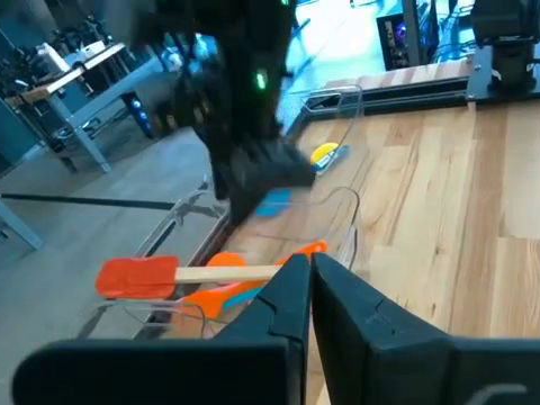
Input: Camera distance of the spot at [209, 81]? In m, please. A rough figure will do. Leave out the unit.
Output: 0.27
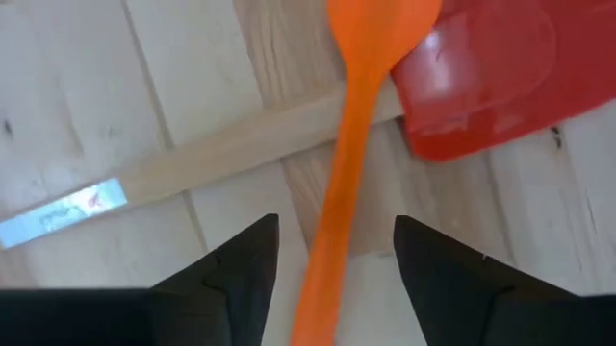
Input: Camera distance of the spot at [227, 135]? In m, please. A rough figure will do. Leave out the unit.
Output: 0.13
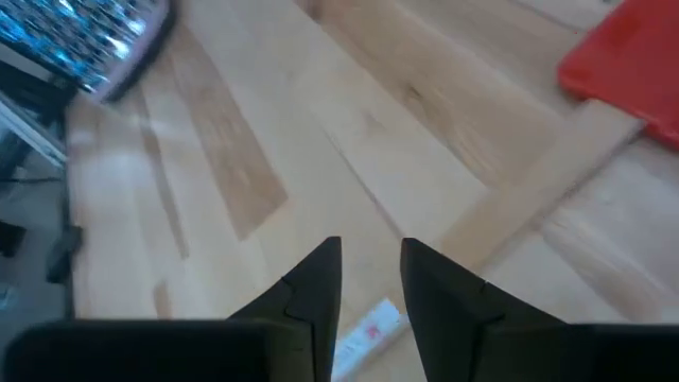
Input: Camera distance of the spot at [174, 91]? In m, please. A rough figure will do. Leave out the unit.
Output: 0.33
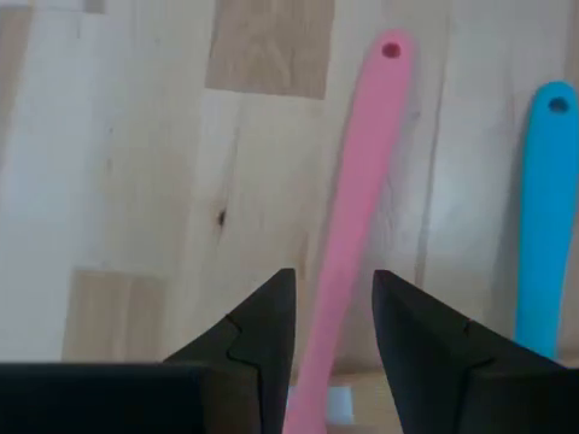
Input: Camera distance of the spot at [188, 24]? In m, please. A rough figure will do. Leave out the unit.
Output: 0.15
